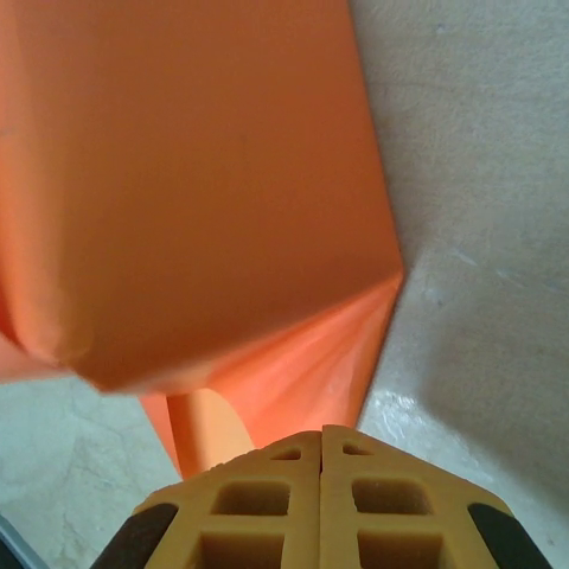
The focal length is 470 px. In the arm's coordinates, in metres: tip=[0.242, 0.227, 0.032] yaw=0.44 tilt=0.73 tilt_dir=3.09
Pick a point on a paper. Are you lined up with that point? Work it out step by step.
Paper: at (184, 178)
Where the gripper would land if lowered vertically: (383, 413)
Offset right in the picture ≈ -0.013 m
Offset up in the picture ≈ 0.052 m
Picture right, in the arm's axes = (cos(yaw), sin(yaw)) = (cos(0.44), sin(0.44)) = (0.905, 0.426)
Picture up, in the arm's axes = (-sin(yaw), cos(yaw)) = (-0.426, 0.905)
Move = offset right * picture right + offset up * picture up = -0.013 * (0.905, 0.426) + 0.052 * (-0.426, 0.905) = (-0.034, 0.042) m
Goal = tip + move = (0.242, 0.227) + (-0.034, 0.042) = (0.208, 0.269) m
Distance to move = sqrt((-0.034)^2 + 0.042^2) = 0.054 m
Lined up (within 0.02 m)? 0.054 >= 0.02, so no
